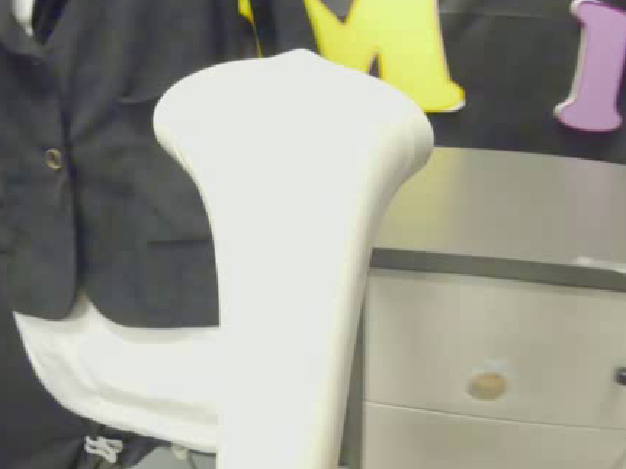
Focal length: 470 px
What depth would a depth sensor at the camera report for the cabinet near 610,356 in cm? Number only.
25.3

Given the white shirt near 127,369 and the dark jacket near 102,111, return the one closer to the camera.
dark jacket

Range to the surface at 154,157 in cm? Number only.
34.9

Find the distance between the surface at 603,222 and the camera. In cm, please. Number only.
28.5

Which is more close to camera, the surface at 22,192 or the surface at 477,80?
surface at 22,192

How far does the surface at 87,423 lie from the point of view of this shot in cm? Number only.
133.9

